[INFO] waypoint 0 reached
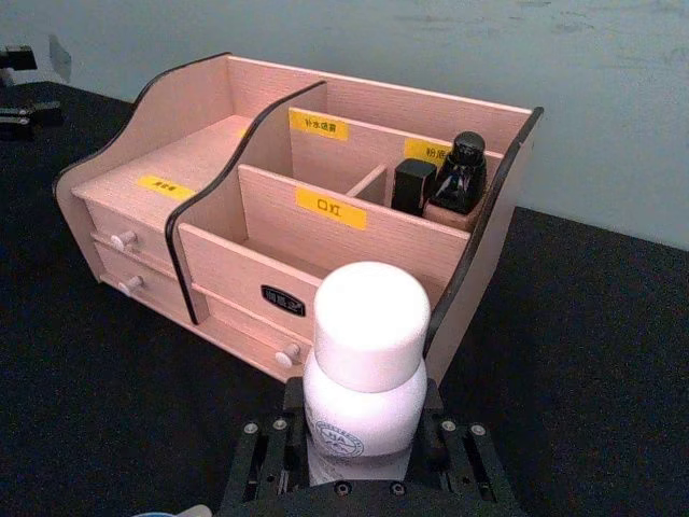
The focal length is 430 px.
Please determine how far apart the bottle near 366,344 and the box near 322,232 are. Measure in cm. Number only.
16.7
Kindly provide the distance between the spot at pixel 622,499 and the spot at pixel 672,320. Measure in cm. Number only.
16.2
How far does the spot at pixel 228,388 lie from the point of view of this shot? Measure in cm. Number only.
26.9
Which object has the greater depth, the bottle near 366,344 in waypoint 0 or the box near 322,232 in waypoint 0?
box
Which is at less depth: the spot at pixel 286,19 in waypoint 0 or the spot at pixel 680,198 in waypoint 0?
spot at pixel 680,198 in waypoint 0
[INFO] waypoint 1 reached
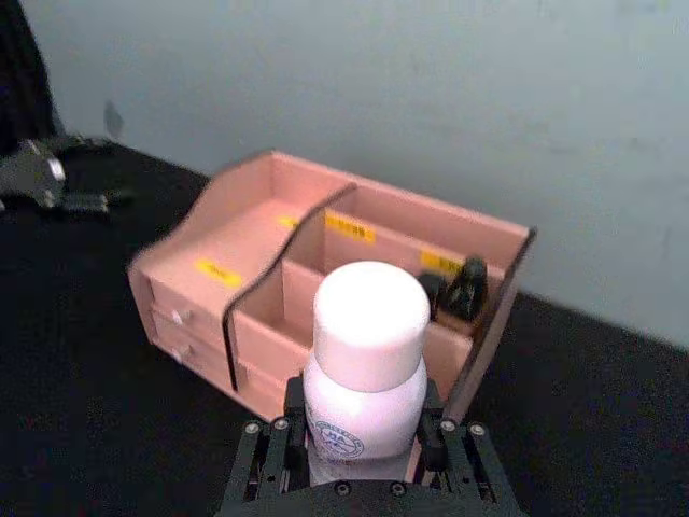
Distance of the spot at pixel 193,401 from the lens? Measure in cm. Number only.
35.1
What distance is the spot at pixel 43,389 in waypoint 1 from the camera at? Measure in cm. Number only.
35.3
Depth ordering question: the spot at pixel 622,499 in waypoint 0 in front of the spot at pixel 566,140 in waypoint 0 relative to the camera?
Yes
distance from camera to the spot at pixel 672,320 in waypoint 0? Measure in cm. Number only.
31.7
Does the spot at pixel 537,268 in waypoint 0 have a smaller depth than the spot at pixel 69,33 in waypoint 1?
Yes
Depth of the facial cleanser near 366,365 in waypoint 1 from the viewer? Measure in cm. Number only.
11.4
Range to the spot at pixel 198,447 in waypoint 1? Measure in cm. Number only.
31.8
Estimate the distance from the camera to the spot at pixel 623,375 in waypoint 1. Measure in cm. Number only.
39.3
